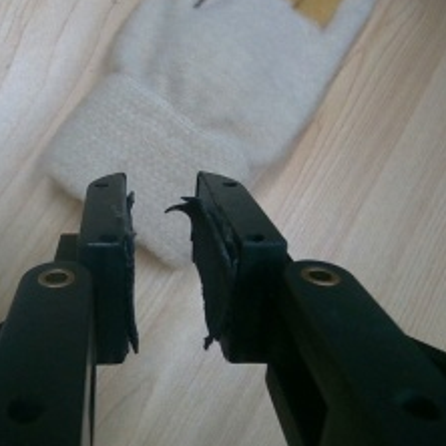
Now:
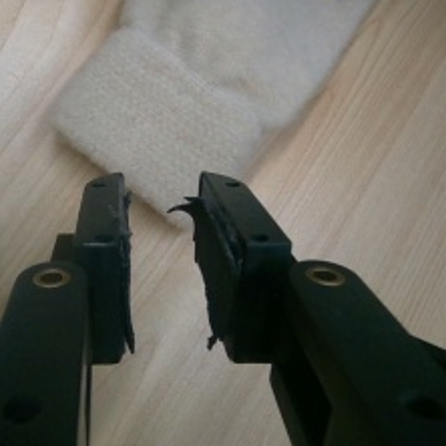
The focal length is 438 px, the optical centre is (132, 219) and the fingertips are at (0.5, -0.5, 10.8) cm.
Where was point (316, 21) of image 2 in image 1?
[300, 57]
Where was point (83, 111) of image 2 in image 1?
[76, 158]
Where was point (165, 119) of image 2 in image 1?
[156, 162]
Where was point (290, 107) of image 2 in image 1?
[277, 144]
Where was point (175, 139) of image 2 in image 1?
[166, 182]
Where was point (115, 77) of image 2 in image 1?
[106, 123]
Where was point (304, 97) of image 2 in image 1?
[290, 133]
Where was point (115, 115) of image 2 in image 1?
[107, 160]
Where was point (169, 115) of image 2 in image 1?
[160, 158]
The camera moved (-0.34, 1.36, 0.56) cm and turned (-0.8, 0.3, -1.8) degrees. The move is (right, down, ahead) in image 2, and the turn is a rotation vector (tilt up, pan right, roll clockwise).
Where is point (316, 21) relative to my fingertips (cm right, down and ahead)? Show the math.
Same point in image 1: (300, 57)
Lens distortion: small
Without the rotation = (300, 57) rotated by (0.8, -0.3, 1.8) degrees = (303, 56)
Disparity in y = 56 - 21 = 35 px
Pixels from centre = 56 - 219 = -163 px
Depth = (focal length * move down - pixels from centre * move ahead) / disparity = (438 * 1.36 - (-163) * 0.56) / 35 = (595.68 - (-91.28)) / 35 = 686.96 / 35 = 19.6 cm
Right of the camera ≈ 8.3 cm
Down from the camera ≈ -9.0 cm
Offset = (right, down, depth) - fingertips = (8.3, -9.0, 19.6) - (0.5, -0.5, 10.8) = (7.8, -8.5, 8.8) cm
Between the fingers? no
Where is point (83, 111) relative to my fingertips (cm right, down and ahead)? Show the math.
Same point in image 1: (76, 158)
Lens distortion: small
Without the rotation = (76, 158) rotated by (0.8, -0.3, 1.8) degrees = (76, 150)
Disparity in y = 150 - 111 = 39 px
Pixels from centre = 150 - 219 = -69 px
Depth = (focal length * move down - pixels from centre * move ahead) / disparity = (438 * 1.36 - (-69) * 0.56) / 39 = (595.68 - (-38.64)) / 39 = 634.32 / 39 = 16.3 cm
Right of the camera = (x - centre x) * depth / focal length = (83 - 132) * 16.3 / 438 = -1.8 cm
Down from the camera = (y - centre y) * depth / focal length = (111 - 219) * 16.3 / 438 = -4.0 cm
Offset = (right, down, depth) - fingertips = (-1.8, -4.0, 16.3) - (0.5, -0.5, 10.8) = (-2.3, -3.5, 5.5) cm
Between the fingers? no
